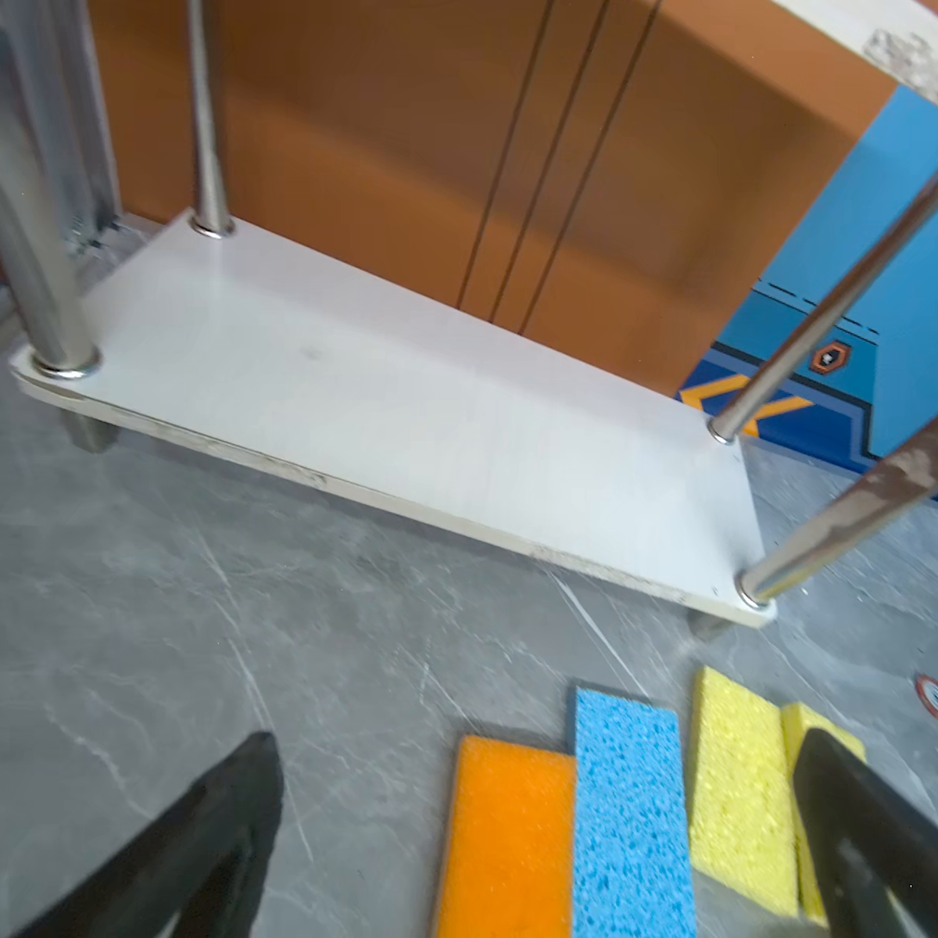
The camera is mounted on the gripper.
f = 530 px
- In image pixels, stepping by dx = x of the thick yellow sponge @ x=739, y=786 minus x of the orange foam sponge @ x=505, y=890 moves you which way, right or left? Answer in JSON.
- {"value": "right"}
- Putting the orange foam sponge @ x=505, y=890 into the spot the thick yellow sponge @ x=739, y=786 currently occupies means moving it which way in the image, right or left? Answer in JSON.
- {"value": "right"}
